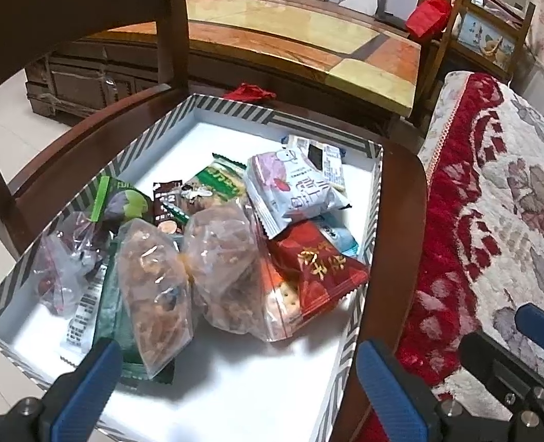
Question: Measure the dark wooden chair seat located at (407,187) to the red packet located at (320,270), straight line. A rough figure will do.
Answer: Around 22 centimeters

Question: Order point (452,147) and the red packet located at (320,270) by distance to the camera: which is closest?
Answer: The red packet located at (320,270)

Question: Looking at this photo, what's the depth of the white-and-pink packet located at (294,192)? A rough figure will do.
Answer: Around 21 centimeters

